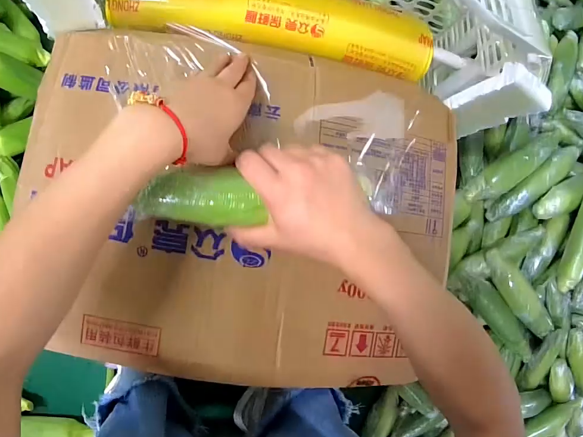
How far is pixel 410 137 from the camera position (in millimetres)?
413

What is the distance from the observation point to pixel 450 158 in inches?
16.78

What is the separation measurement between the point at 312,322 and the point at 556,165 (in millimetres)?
598

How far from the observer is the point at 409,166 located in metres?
0.409

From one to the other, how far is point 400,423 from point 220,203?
0.615m

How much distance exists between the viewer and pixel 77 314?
11.52 inches

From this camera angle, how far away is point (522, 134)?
63.3cm

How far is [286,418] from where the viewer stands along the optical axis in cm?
39.7

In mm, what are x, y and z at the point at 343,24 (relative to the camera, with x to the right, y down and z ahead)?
(71, -230, 396)

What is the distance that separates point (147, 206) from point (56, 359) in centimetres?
47.2

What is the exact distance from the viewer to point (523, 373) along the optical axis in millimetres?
610

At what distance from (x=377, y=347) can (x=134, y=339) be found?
0.252 m

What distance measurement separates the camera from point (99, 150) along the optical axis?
208 millimetres

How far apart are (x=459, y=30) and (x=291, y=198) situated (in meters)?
0.394

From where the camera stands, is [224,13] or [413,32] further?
[413,32]

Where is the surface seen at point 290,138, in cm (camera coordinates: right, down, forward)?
(0.1, -8.3, 37.8)

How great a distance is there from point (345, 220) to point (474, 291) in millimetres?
450

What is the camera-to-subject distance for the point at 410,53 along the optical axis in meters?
0.424

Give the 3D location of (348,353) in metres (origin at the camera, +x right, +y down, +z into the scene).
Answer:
(0.063, 0.140, 0.367)
